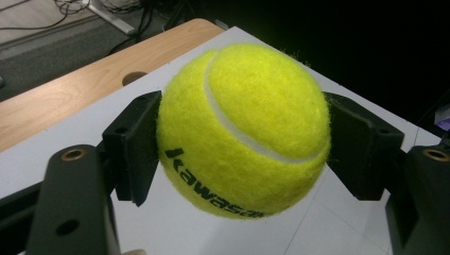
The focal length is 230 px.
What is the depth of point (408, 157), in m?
0.07
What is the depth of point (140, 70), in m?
0.40
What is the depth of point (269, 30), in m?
1.12
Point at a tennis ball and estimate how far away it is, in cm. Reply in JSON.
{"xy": [242, 130], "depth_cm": 6.9}
